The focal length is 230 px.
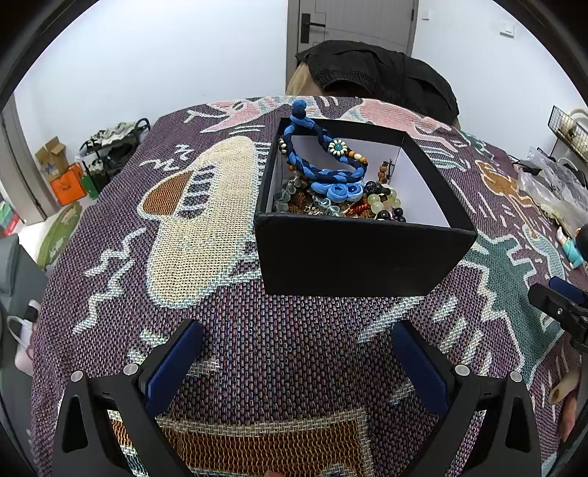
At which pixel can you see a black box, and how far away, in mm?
[352,252], 95 mm

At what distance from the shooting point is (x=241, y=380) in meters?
0.097

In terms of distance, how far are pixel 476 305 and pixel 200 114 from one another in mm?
432

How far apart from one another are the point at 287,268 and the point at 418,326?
8.6 cm

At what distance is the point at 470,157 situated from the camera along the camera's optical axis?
0.292 metres

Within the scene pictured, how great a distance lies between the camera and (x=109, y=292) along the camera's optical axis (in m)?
0.119

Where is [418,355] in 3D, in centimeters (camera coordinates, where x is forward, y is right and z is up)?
(7.8, 5.2, -4.2)

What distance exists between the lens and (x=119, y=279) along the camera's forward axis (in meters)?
0.126

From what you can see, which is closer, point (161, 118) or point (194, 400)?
point (194, 400)

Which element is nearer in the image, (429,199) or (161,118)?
(429,199)

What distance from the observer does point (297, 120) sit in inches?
5.46

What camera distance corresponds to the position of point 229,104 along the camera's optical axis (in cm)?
30.5

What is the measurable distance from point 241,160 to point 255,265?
0.136 metres

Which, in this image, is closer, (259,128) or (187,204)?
(187,204)

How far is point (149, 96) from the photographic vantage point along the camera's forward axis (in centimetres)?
104.6

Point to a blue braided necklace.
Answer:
[323, 165]

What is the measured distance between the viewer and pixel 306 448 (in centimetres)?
7.6

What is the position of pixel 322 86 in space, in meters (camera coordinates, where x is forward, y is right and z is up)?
(0.432, 0.064, 0.408)

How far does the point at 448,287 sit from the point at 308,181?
124 mm
